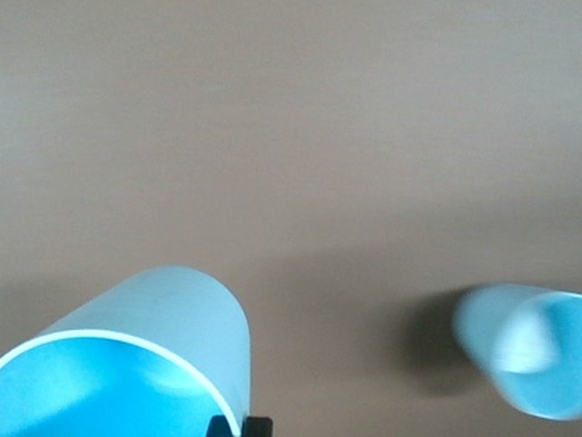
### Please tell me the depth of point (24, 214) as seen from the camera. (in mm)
367 millimeters.

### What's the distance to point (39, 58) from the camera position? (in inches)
14.2 inches, roughly.

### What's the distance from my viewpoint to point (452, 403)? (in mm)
Depth: 417 millimeters.

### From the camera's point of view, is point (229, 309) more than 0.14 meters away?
yes

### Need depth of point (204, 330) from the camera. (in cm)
About 17.1 centimeters from the camera.

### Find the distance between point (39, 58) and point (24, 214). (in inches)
Best guess: 3.9 inches.

